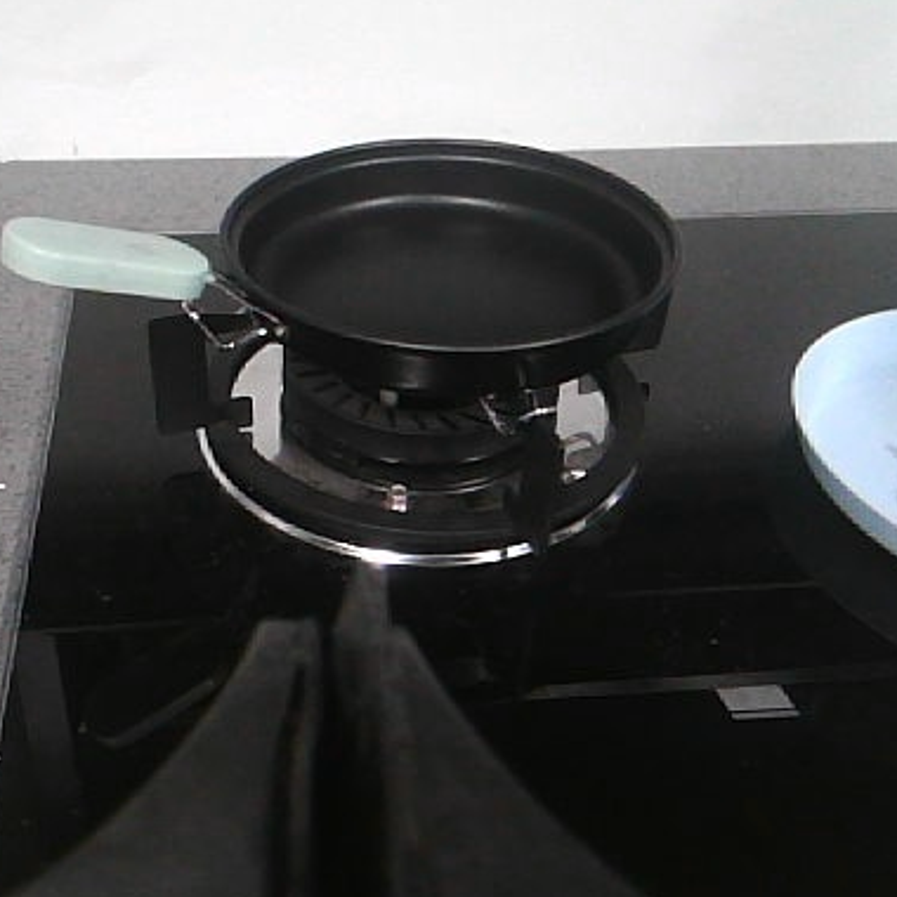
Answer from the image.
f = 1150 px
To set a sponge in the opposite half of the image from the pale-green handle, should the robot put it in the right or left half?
Right.
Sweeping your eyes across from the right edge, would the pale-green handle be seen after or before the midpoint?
After.
